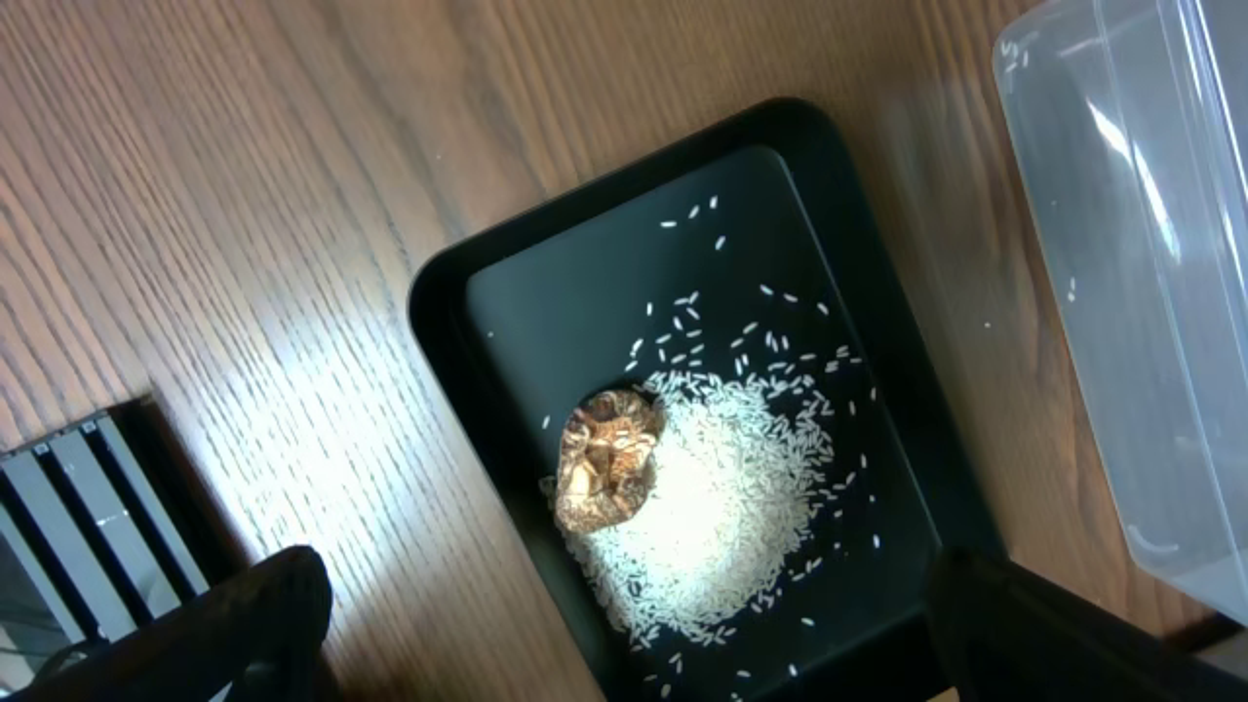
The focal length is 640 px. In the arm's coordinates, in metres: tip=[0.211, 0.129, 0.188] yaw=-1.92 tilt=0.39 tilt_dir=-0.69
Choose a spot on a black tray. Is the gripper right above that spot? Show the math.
Black tray: at (531, 295)
Where the gripper would land: (566, 386)
Gap right in the image ≈ -0.016 m
Gap up in the image ≈ 0.041 m
Image right, in the arm's axes = (cos(yaw), sin(yaw)) = (cos(-1.92), sin(-1.92)) = (-0.342, -0.940)
Image up, in the arm's axes = (-sin(yaw), cos(yaw)) = (0.940, -0.342)
Move = gap right * image right + gap up * image up = -0.016 * (-0.342, -0.940) + 0.041 * (0.940, -0.342) = (0.044, 0.001) m
Target = tip + move = (0.211, 0.129) + (0.044, 0.001) = (0.255, 0.130) m
Distance to move = sqrt(0.044^2 + 0.001^2) = 0.044 m
Lined up (within 0.02 m)? 0.044 >= 0.02, so no
